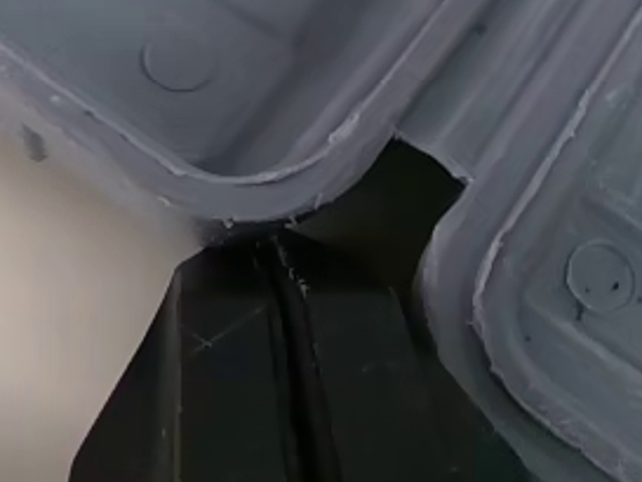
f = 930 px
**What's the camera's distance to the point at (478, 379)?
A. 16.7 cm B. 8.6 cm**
B. 8.6 cm

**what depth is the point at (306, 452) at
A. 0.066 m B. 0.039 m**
A. 0.066 m

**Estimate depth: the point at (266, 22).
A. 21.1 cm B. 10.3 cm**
B. 10.3 cm

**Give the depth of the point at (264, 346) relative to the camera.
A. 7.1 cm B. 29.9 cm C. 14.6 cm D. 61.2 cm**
A. 7.1 cm

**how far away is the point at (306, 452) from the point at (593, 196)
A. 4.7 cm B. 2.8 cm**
A. 4.7 cm

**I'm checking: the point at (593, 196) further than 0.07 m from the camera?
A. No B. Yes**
B. Yes

